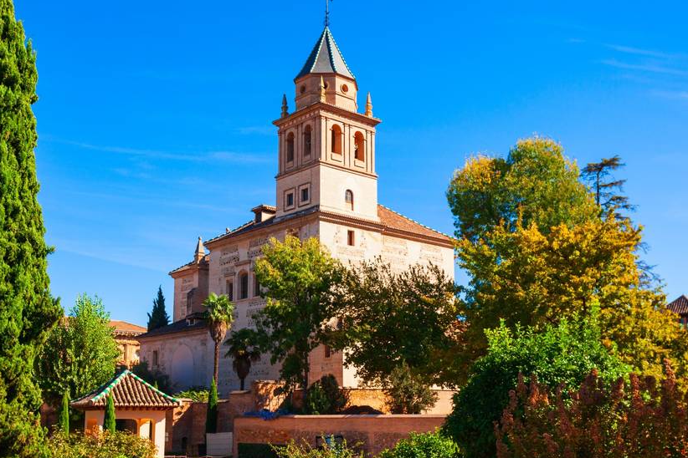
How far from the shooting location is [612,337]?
1010 inches

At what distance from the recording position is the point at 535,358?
15.9 m

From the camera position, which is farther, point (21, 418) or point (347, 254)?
point (347, 254)

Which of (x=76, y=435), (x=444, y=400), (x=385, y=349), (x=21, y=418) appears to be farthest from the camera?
(x=444, y=400)

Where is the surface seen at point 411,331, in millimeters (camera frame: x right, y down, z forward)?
(3026, 4605, 35227)

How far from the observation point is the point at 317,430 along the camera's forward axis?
3394cm

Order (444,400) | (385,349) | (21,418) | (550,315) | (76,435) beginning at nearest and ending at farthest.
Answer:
(21,418) < (76,435) < (550,315) < (385,349) < (444,400)

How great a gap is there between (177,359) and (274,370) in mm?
11542

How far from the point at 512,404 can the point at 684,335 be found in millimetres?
21883

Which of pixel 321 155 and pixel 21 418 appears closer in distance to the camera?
pixel 21 418

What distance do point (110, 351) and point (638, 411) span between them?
124 feet

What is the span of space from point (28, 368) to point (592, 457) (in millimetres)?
10874

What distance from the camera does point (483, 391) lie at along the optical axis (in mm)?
16138

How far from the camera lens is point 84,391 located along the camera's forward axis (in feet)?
131

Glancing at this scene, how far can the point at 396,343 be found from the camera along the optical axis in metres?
35.9

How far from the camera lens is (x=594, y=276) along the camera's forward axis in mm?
26740

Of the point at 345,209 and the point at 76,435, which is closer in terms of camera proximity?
the point at 76,435

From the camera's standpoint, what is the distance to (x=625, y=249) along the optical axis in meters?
27.8

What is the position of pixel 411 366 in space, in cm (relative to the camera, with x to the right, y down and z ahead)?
(298, 609, 3470)

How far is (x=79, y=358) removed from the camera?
1582 inches

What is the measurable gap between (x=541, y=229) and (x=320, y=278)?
10.8 metres

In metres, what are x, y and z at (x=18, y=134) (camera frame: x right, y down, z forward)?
(-6.33, -1.85, 15.15)

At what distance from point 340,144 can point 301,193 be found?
388cm
